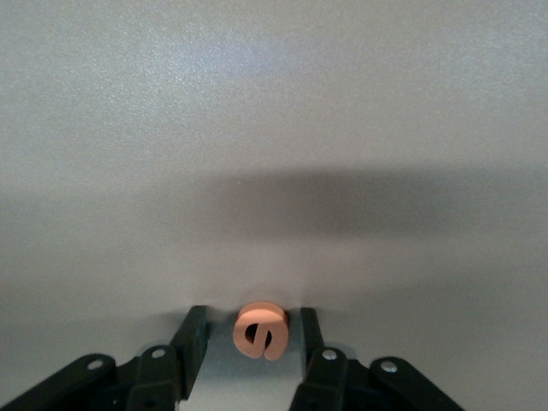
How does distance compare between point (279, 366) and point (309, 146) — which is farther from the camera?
point (279, 366)

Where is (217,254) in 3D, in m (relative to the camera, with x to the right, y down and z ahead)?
(-0.027, 0.022, 0.149)

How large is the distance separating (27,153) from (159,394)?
11.7cm

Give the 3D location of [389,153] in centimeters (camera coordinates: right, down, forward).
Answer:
(4.8, -2.2, 14.0)

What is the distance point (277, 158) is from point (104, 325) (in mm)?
114

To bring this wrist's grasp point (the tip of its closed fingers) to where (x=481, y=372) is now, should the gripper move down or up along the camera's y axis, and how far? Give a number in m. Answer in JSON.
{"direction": "down", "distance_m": 0.021}

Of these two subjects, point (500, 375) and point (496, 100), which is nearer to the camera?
point (496, 100)

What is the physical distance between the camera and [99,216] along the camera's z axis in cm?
14.6

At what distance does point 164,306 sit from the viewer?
6.09 inches

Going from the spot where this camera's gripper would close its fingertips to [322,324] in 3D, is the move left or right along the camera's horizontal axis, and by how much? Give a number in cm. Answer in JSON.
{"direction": "right", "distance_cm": 3.3}

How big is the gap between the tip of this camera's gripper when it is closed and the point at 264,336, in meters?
0.016

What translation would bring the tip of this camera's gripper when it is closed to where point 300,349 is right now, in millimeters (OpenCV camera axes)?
(22, 4, -17)

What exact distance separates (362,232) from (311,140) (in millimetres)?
46

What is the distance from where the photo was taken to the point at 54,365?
0.161 m

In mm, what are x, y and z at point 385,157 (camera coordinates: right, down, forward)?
(46, -21, 140)

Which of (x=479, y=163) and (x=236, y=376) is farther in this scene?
(x=236, y=376)

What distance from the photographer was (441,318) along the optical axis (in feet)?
0.506

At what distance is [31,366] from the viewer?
16.1cm

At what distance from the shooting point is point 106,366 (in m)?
0.108

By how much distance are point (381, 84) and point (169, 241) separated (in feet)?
0.369

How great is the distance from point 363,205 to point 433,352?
81mm

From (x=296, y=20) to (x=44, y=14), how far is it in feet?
0.327

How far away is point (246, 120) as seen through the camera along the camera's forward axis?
0.451 feet

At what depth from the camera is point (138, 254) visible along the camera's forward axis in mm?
150

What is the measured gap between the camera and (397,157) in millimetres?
140
